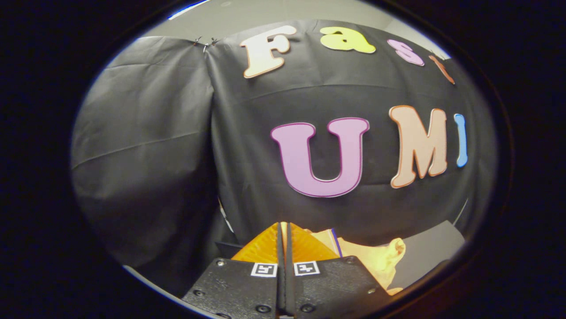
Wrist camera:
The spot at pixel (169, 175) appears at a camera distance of 0.311 m.
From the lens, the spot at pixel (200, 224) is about 0.430 m away.
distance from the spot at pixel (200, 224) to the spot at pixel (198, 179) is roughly 0.201 m
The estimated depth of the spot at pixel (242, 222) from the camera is 0.551 m.
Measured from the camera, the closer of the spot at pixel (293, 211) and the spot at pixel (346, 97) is the spot at pixel (346, 97).
